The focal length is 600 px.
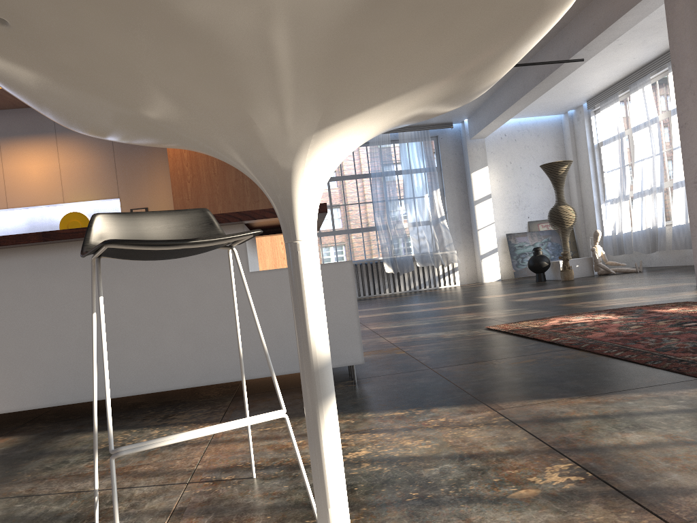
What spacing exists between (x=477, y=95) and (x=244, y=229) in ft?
7.06

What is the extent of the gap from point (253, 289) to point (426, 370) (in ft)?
3.50

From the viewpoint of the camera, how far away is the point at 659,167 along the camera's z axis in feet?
38.6

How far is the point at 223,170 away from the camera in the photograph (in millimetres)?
5162

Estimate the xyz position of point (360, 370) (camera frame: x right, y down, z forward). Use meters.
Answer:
(-0.08, 0.58, 3.64)

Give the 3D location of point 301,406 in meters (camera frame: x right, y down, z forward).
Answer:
(-0.34, 0.62, 2.82)

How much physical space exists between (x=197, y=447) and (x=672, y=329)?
2.91 meters

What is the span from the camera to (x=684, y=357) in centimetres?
286

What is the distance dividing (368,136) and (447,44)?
226 millimetres

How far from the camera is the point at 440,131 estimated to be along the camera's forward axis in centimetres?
1496

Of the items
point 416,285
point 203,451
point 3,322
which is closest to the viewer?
point 203,451

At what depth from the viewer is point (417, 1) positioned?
0.67 meters

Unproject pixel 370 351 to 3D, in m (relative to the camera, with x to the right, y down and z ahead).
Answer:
(-0.03, 0.57, 4.46)

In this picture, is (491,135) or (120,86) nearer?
(120,86)

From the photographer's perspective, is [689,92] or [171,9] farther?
[689,92]

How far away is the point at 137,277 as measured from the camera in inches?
120

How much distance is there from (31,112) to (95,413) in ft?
16.2

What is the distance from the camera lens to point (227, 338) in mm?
3099

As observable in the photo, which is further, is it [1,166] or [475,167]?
[475,167]

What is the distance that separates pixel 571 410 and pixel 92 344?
1.61m

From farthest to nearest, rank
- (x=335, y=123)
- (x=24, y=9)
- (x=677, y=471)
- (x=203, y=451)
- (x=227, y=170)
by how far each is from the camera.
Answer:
(x=227, y=170), (x=203, y=451), (x=677, y=471), (x=335, y=123), (x=24, y=9)

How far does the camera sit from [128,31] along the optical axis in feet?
2.12

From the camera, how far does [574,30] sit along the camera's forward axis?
900 cm
